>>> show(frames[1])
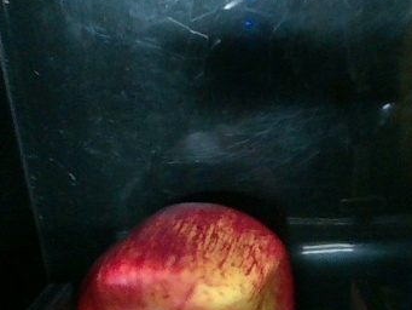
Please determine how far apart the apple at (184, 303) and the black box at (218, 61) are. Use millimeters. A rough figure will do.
Measured in 3D, the distance from the apple at (184, 303) to the black box at (218, 61) is 86 millimeters.
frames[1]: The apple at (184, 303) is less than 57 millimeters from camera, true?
No
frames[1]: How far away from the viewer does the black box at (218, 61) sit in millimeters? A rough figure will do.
The photo places the black box at (218, 61) at a depth of 176 millimeters.
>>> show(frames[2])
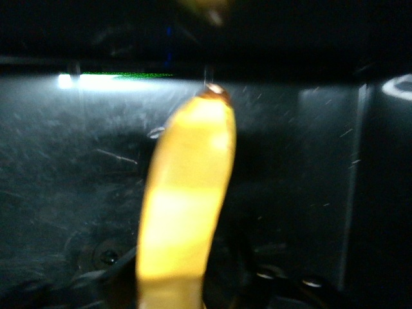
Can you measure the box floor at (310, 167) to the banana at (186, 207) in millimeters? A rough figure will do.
The real-world distance between the box floor at (310, 167) and the banana at (186, 207) is approximately 77 millimeters.
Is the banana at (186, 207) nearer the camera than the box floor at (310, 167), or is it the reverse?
The nearer to the camera, of the banana at (186, 207) and the box floor at (310, 167), is the banana.
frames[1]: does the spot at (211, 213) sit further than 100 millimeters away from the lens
Yes
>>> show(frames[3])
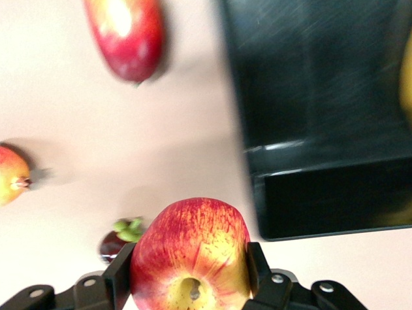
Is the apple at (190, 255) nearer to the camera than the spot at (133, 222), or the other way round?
In this photo, of the spot at (133, 222) and the apple at (190, 255), the one closer to the camera is the apple at (190, 255).
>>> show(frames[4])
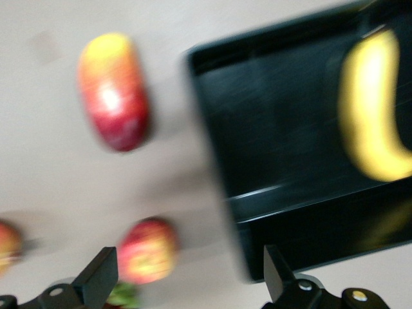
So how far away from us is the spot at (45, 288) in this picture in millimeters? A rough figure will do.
The camera is separated from the spot at (45, 288) by 376 millimeters.
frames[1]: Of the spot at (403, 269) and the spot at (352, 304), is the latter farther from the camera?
No
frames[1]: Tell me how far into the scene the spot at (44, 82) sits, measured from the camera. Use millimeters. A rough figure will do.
The distance from the camera to the spot at (44, 82) is 187 millimeters.
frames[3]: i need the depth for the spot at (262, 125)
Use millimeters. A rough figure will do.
The distance from the camera to the spot at (262, 125) is 293 millimeters.
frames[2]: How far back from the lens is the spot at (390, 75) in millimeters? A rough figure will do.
The camera sees the spot at (390, 75) at a depth of 132 millimeters.
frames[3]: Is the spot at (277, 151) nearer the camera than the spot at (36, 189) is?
Yes
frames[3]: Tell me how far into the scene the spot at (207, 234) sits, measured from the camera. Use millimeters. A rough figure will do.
The z-distance from the camera to the spot at (207, 234) is 137 millimeters.
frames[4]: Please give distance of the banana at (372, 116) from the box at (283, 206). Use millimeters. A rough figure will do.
The segment joining the banana at (372, 116) and the box at (283, 206) has a length of 156 millimeters.
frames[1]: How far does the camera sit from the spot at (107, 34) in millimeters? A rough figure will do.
The spot at (107, 34) is at a depth of 177 millimeters.
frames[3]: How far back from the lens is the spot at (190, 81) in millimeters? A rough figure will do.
From the lens, the spot at (190, 81) is about 276 millimeters away.
